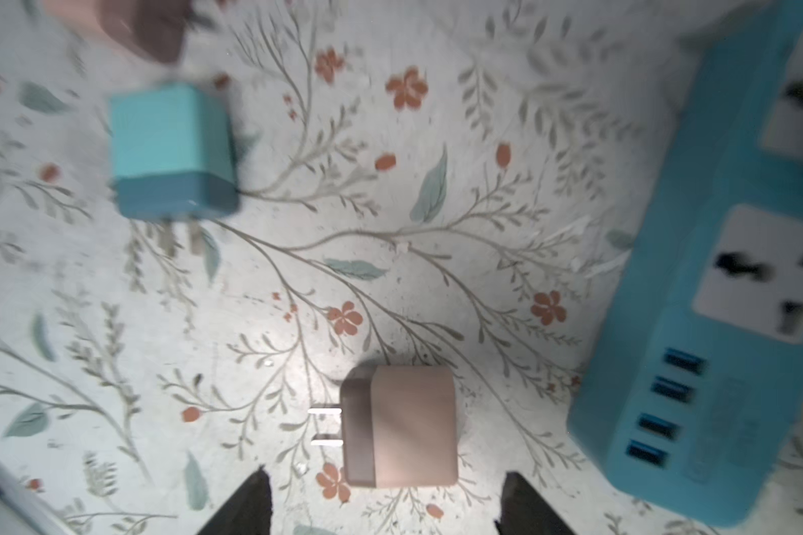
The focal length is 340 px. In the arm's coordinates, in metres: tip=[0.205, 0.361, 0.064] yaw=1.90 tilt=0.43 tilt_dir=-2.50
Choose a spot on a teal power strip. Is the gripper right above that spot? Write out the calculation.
Teal power strip: at (707, 369)
Where the gripper would land: (395, 430)
Gap right in the image ≈ 0.102 m
Gap up in the image ≈ 0.026 m
Image right, in the arm's axes = (cos(yaw), sin(yaw)) = (cos(1.90), sin(1.90)) = (-0.323, 0.946)
Image up, in the arm's axes = (-sin(yaw), cos(yaw)) = (-0.946, -0.323)
Move = gap right × image right + gap up × image up = 0.102 × (-0.323, 0.946) + 0.026 × (-0.946, -0.323) = (-0.058, 0.088) m
Goal = tip + move = (0.205, 0.361) + (-0.058, 0.088) = (0.147, 0.449) m
Length of the move = √((-0.058)² + 0.088²) = 0.105 m
Lined up (within 0.02 m)? 0.105 ≥ 0.02, so no
